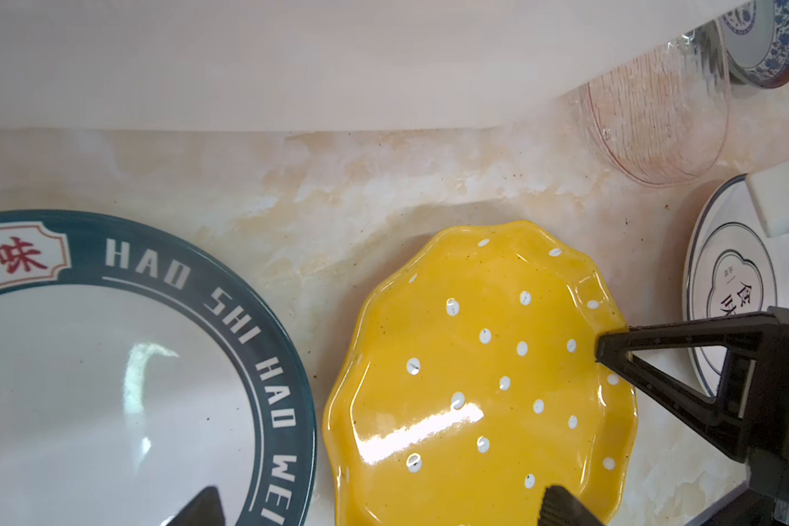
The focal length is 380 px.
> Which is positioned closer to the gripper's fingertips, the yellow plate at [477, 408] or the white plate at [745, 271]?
The yellow plate
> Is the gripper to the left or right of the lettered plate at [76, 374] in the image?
Right
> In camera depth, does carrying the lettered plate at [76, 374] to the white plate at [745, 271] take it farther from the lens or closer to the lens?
Farther
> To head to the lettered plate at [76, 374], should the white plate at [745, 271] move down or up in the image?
Down
